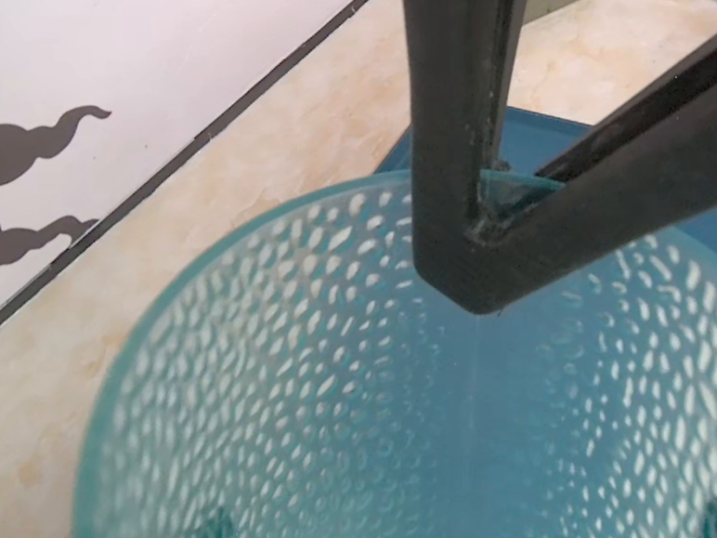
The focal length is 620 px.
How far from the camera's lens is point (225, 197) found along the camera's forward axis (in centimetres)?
50.4

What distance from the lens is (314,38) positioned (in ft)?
2.074

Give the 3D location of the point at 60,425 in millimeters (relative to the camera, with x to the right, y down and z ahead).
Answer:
(-175, 85, 424)

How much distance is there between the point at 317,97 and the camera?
1.803 feet

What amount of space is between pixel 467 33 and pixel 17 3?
0.487m

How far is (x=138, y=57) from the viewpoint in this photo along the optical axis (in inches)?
20.89

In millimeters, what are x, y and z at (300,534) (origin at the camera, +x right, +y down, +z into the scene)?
(-8, 40, 111)

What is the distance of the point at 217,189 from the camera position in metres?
0.512

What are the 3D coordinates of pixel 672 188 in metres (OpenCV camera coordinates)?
(0.037, -0.009, 0.069)

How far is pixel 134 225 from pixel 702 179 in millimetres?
494

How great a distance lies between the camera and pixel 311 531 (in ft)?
0.375

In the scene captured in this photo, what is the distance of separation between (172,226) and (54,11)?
0.549 ft

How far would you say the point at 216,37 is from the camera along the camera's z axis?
57.1cm

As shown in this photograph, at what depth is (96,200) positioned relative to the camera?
54.9cm

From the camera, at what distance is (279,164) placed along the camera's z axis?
1.673ft
